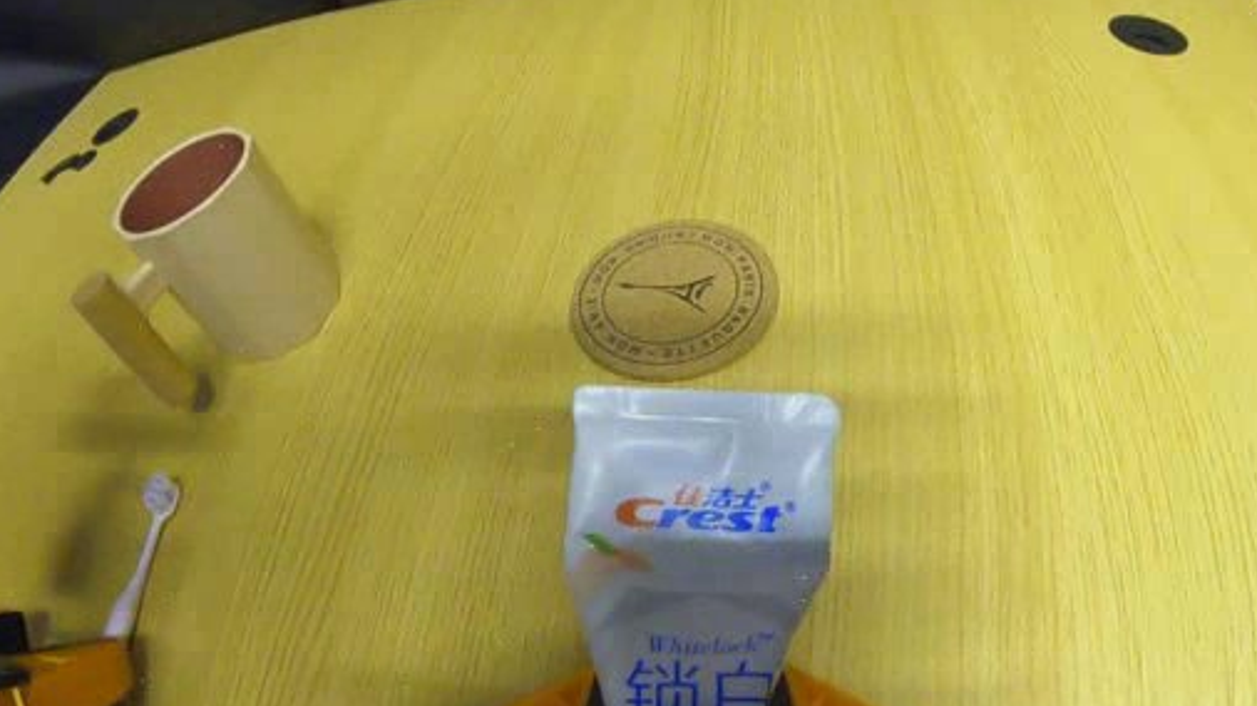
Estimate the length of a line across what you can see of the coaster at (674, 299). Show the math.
Real size: about 9.3 cm
Edge pixels: (575, 300), (776, 300)
Size in pixels = 776 - 575 = 201 px
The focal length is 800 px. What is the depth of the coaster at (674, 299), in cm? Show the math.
Distance = focal length * real size / size in pixels = 800 * 9.3 / 201 = 37.0 cm
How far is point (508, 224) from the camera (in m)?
0.419
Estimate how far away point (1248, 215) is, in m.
0.326
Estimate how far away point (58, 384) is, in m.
0.387
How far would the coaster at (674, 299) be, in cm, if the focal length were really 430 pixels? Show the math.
Distance = focal length * real size / size in pixels = 430 * 9.3 / 201 = 19.9 cm
